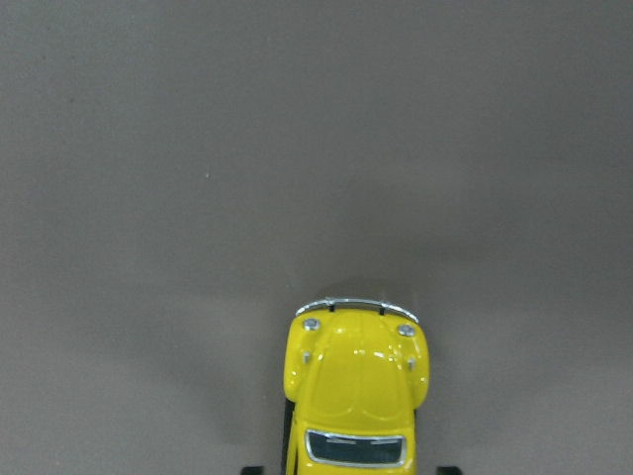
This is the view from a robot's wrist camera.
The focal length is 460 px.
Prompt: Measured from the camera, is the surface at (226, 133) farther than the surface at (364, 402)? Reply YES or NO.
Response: YES

